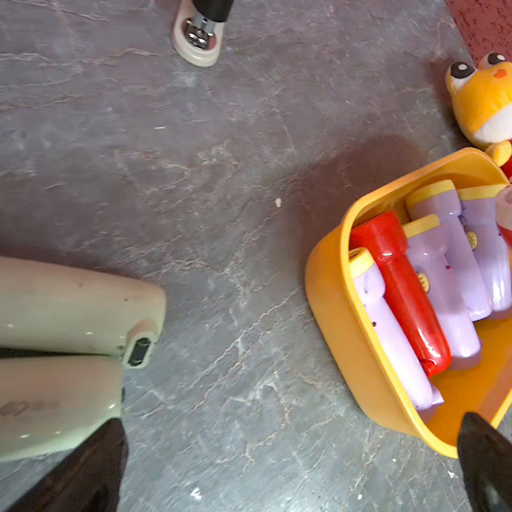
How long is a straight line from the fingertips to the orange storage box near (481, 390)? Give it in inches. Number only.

8.5

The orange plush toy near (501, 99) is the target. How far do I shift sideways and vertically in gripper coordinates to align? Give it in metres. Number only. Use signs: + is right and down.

[+0.239, -0.044]

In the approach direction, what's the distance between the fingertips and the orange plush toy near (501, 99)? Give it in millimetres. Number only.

354

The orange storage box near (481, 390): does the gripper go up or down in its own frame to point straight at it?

down

